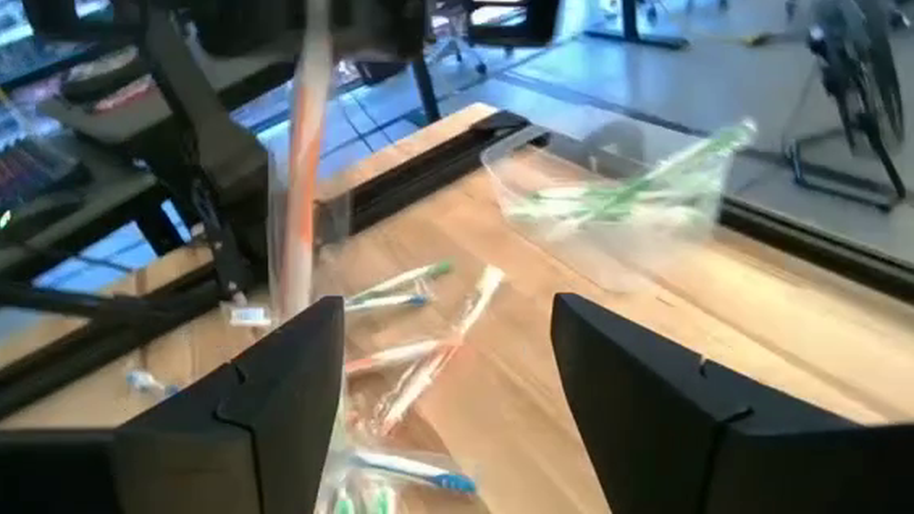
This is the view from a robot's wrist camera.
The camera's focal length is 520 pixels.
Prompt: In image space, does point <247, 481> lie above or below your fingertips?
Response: Point <247, 481> appears below the fingertips in the shot.

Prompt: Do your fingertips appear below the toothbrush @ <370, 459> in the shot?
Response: No.

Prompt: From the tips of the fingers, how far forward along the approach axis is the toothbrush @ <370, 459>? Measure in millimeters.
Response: Roughly 181 mm.

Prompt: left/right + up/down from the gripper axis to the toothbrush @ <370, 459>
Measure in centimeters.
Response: It's 3.6 cm to the left and 22.3 cm down in the gripper's frame.

